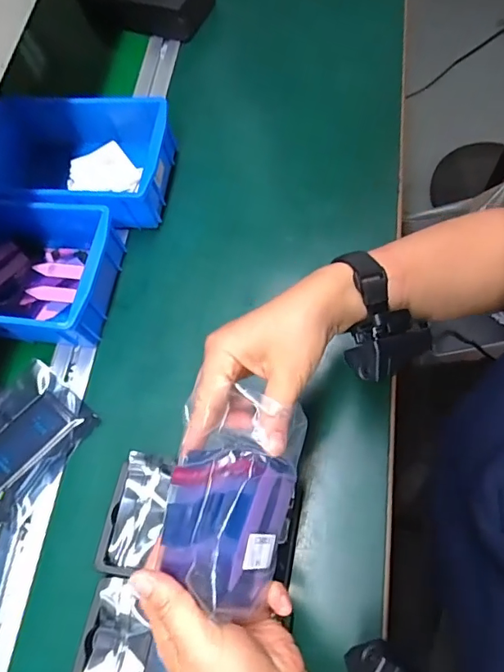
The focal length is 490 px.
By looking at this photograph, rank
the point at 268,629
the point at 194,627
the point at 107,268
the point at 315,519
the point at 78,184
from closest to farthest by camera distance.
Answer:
the point at 194,627 → the point at 268,629 → the point at 315,519 → the point at 107,268 → the point at 78,184

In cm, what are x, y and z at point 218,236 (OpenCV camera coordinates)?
(-3.4, -11.2, 56.0)

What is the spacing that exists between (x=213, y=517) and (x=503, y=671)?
0.582 feet

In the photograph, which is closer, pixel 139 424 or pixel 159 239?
pixel 139 424

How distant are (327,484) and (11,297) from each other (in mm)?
375

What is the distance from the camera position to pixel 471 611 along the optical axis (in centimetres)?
28.2

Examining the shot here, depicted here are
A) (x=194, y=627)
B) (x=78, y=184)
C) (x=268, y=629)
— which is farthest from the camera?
(x=78, y=184)

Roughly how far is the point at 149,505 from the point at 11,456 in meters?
0.136

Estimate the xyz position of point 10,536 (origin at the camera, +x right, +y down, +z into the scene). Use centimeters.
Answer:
(-20.7, 17.5, 44.8)

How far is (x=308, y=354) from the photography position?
32.6cm

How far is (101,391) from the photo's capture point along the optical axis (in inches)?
19.06

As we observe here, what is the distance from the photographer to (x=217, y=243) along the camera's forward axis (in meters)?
0.558

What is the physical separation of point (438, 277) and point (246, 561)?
245 mm

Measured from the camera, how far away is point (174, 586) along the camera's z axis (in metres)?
0.286

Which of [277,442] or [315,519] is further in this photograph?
[315,519]

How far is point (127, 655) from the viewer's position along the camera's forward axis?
39.4cm

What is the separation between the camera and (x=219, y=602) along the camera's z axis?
0.279 meters

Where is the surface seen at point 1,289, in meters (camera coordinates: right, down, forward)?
(-0.257, -0.048, 0.545)

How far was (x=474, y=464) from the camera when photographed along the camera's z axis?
31.7 cm

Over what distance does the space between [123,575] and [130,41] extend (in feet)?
2.224

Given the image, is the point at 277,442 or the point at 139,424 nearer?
the point at 277,442

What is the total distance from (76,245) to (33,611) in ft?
1.169

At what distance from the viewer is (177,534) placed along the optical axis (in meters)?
0.298
